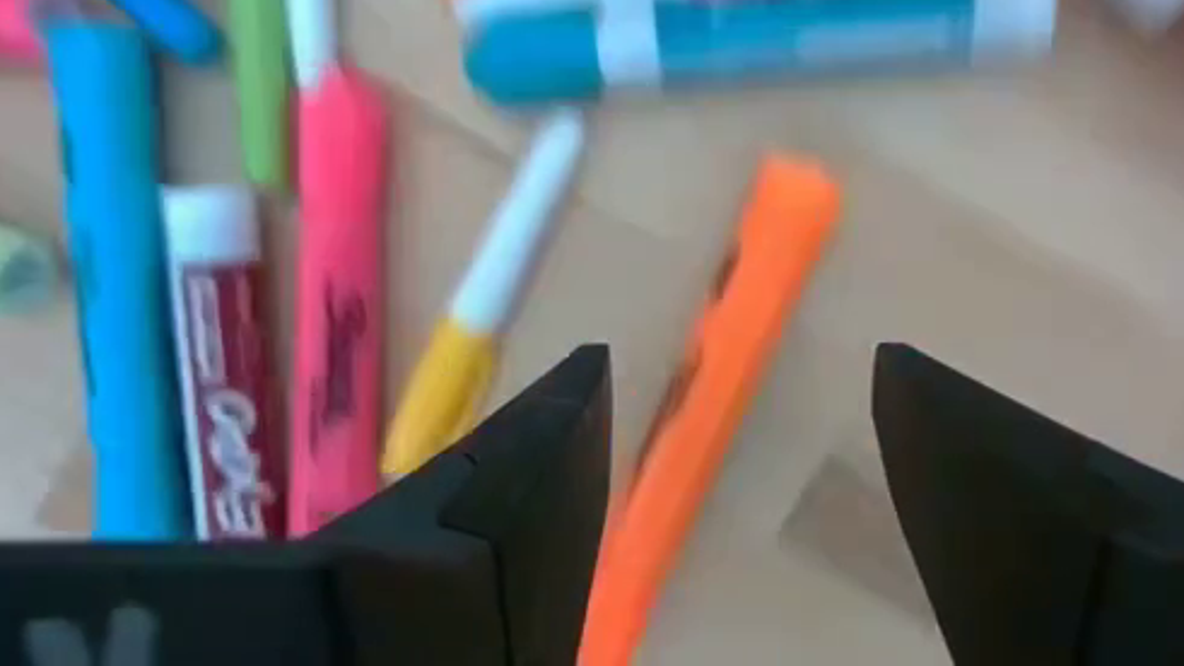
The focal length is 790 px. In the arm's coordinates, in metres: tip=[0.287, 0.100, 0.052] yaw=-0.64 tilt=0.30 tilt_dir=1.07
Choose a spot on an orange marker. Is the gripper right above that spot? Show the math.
Orange marker: at (714, 389)
Where the gripper would land: (731, 311)
Offset right in the image ≈ -0.003 m
Offset up in the image ≈ -0.016 m
Image right, in the arm's axes = (cos(yaw), sin(yaw)) = (cos(-0.64), sin(-0.64)) = (0.802, -0.597)
Image up, in the arm's axes = (-sin(yaw), cos(yaw)) = (0.597, 0.802)
Move = offset right × image right + offset up × image up = -0.003 × (0.802, -0.597) + (-0.016) × (0.597, 0.802) = (-0.012, -0.011) m
Goal = tip + move = (0.287, 0.100) + (-0.012, -0.011) = (0.275, 0.089) m
Length of the move = √((-0.012)² + (-0.011)²) = 0.016 m
Lined up (within 0.02 m)? 0.016 < 0.02, so yes
